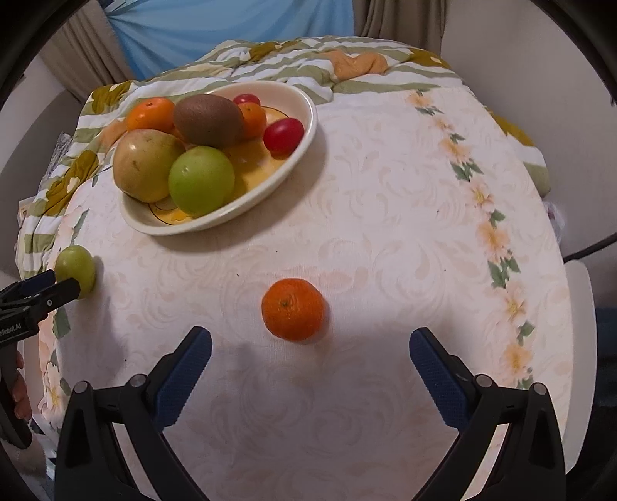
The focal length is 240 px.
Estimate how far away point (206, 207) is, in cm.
15.6
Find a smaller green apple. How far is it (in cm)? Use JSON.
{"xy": [201, 181], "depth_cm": 14.3}
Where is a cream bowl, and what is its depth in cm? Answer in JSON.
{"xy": [308, 125], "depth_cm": 16.3}
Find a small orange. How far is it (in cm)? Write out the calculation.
Location: (293, 309)
Edges: (270, 287), (316, 333)
Size in pixels = √((316 − 270)² + (333 − 287)²) = 65 px
Actual size ≈ 3.6 cm
Depth = focal length × actual size / size in pixels = 240 × 3.6 / 65 = 13.3 cm
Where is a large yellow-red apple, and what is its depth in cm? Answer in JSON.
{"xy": [149, 166], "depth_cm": 13.9}
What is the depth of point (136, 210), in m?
0.166
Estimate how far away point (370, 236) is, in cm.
16.2
